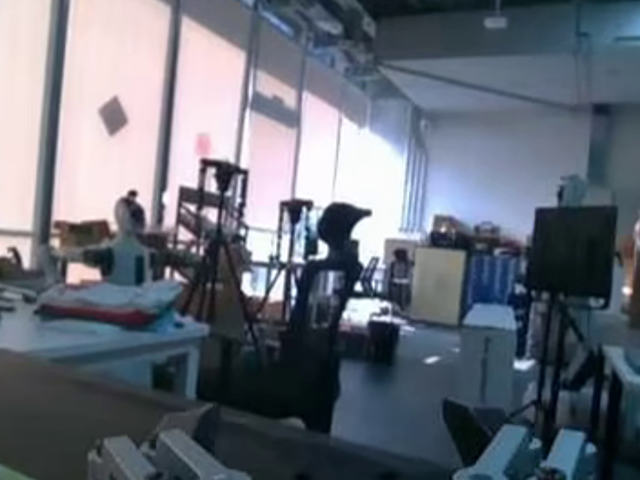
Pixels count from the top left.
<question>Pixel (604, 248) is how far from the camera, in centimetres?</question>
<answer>208.1 centimetres or so.</answer>
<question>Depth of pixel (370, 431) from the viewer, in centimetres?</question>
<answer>About 332.7 centimetres.</answer>
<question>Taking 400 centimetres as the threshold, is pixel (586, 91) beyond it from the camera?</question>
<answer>Yes</answer>
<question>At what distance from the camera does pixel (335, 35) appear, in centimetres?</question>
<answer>Pixel (335, 35) sits about 742.0 centimetres away.</answer>
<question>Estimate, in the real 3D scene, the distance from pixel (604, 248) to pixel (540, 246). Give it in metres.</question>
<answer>I'd say 0.269 metres.</answer>
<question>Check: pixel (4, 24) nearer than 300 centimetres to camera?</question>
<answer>No</answer>
